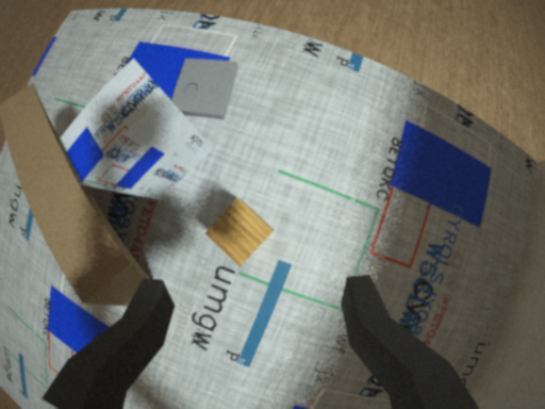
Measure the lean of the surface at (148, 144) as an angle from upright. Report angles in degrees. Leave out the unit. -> 0
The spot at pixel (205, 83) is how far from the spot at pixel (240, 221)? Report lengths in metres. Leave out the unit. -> 0.154
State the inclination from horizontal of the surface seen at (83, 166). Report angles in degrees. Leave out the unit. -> 0
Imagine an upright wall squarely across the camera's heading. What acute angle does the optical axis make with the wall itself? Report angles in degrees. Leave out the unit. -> 4
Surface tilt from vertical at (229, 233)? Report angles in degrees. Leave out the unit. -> 90
